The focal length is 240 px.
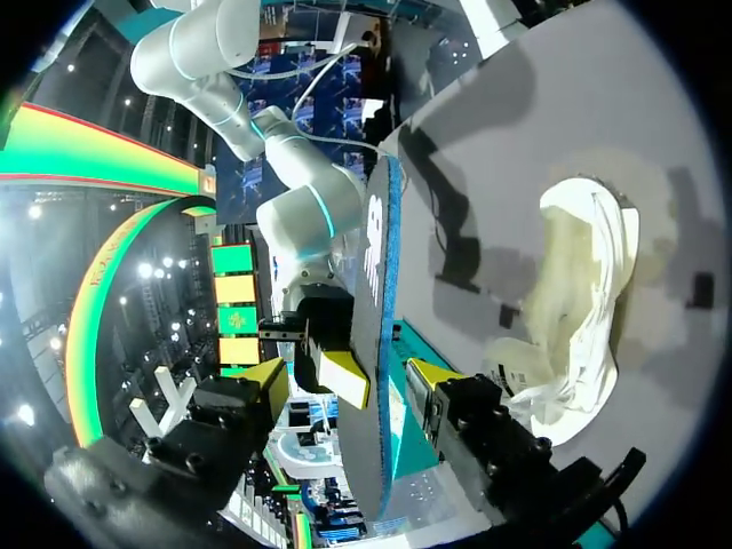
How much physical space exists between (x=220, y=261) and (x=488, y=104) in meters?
7.85

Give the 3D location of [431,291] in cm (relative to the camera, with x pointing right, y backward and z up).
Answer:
(18.3, -56.7, -4.5)

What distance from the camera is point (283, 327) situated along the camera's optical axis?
19.7 cm

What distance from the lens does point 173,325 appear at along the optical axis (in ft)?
17.50

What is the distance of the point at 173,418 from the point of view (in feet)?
12.12

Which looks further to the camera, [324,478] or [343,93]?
[324,478]

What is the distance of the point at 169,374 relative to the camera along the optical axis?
13.523 feet

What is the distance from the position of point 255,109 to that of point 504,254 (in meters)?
2.37

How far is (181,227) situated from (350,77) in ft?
21.14

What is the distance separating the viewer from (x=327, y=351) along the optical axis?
150 mm

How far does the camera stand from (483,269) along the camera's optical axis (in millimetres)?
375

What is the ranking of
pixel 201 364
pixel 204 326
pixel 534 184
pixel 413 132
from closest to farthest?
1. pixel 534 184
2. pixel 413 132
3. pixel 201 364
4. pixel 204 326

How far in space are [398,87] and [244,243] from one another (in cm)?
630.8

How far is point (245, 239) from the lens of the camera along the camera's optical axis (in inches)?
275.01

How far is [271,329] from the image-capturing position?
19.4cm

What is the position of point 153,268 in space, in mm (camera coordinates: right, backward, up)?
(-5142, -4578, 110)

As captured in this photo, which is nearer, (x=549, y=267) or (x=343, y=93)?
(x=549, y=267)
